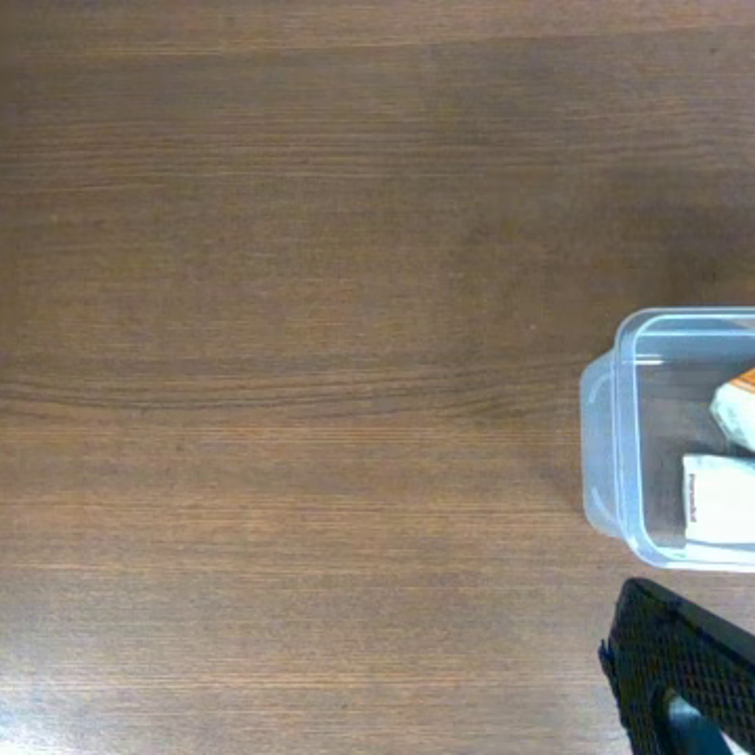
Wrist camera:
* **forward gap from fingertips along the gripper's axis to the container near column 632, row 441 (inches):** 9.0
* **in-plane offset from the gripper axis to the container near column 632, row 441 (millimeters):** right 176, then down 109
